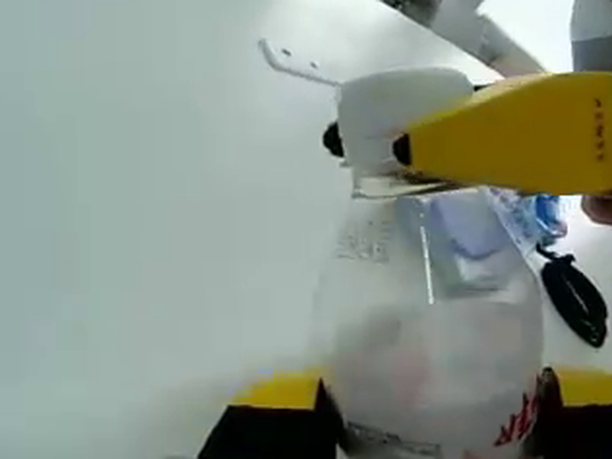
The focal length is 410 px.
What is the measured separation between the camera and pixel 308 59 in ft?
1.412

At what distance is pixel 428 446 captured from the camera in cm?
7.8

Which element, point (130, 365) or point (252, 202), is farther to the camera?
point (252, 202)

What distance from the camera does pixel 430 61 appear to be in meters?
0.819

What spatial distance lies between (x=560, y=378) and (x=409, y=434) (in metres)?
0.044

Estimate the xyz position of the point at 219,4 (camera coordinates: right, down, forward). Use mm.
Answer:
(-113, -240, 401)

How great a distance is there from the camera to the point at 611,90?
0.207ft

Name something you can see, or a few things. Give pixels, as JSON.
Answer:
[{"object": "black cable", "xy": [578, 299]}, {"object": "white desk", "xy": [61, 175]}, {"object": "clear water bottle", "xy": [432, 401]}]

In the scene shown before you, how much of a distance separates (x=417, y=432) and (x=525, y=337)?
3.2 cm

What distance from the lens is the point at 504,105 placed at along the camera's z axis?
0.216 feet

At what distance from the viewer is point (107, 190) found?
0.186 meters

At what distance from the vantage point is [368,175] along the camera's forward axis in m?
0.087

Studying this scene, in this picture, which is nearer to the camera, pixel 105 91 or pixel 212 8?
pixel 105 91

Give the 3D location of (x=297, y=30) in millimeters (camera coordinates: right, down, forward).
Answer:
(-24, -249, 477)

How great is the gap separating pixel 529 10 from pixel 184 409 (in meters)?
3.051

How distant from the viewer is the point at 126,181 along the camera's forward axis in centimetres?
19.6

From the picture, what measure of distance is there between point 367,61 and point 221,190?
1.312ft

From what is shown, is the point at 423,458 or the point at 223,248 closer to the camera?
the point at 423,458
